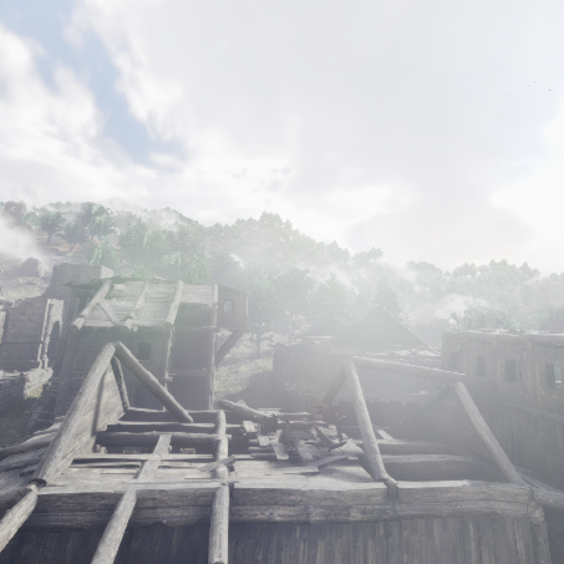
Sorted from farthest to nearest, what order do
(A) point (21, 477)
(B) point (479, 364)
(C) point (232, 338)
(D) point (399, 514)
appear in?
1. (C) point (232, 338)
2. (B) point (479, 364)
3. (A) point (21, 477)
4. (D) point (399, 514)

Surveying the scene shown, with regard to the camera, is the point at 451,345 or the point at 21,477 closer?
the point at 21,477

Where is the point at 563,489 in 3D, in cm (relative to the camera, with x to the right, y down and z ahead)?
(1021, 749, 1418)

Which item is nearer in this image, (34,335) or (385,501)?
(385,501)

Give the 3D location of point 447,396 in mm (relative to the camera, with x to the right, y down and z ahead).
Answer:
(7348, 5007, 17391)

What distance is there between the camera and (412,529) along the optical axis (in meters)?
11.7

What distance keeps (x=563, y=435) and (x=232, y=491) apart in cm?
1188

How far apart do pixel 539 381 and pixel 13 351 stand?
40.0 metres

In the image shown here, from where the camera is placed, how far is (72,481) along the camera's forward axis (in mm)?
12073

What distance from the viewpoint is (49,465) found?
11.6m

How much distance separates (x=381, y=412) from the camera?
19861 millimetres

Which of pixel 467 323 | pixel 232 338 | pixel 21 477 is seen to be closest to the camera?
pixel 21 477

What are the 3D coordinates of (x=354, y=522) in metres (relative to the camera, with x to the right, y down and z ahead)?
(2.08, 6.58, 11.56)

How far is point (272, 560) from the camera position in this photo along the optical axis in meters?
11.2

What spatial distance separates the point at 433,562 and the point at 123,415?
1395 centimetres

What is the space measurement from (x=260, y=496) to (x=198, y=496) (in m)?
1.60

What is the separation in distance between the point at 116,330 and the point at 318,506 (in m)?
16.7

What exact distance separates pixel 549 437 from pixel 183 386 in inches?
864

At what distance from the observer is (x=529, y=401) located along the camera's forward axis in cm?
1585

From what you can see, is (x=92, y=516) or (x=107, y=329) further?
(x=107, y=329)

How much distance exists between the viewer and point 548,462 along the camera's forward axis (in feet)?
48.7

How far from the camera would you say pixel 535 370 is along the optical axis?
1557 cm

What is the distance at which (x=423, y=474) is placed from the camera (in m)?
14.3
